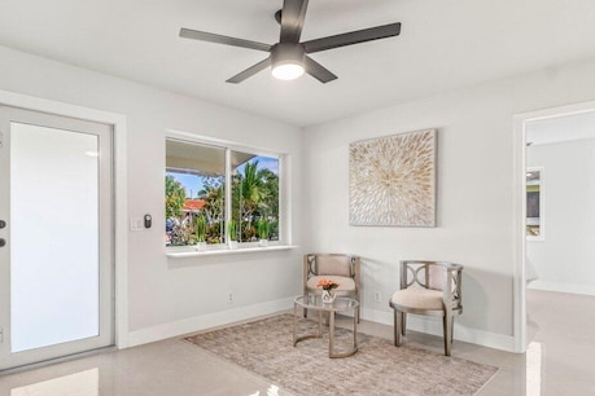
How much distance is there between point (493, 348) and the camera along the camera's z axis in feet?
11.8

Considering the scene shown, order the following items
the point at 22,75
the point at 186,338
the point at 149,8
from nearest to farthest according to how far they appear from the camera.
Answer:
1. the point at 149,8
2. the point at 22,75
3. the point at 186,338

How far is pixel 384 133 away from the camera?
452 centimetres

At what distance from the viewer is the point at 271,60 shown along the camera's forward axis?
2399mm

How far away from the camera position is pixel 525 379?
290 cm

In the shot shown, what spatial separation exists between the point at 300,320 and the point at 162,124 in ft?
8.87

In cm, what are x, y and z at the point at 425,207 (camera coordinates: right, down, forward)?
(134, 12, 411)

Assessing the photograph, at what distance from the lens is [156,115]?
3.66 m

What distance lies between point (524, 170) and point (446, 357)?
1.84 m

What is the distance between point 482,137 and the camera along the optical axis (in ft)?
12.7

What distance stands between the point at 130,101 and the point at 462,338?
13.2 ft

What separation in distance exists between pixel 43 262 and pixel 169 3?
7.41ft

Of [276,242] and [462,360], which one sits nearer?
[462,360]

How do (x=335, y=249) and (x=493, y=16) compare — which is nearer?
(x=493, y=16)

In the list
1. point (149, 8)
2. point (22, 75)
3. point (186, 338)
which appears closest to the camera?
point (149, 8)

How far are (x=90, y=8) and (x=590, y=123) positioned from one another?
6349 mm

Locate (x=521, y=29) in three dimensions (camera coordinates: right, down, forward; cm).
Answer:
(152, -115, 284)

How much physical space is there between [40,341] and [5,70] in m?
2.18

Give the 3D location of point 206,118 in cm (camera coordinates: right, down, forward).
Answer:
(-103, -88, 411)

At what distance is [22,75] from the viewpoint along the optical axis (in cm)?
278

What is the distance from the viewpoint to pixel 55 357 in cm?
284

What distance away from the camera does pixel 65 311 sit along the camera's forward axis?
2947 mm

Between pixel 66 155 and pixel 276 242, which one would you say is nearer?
pixel 66 155
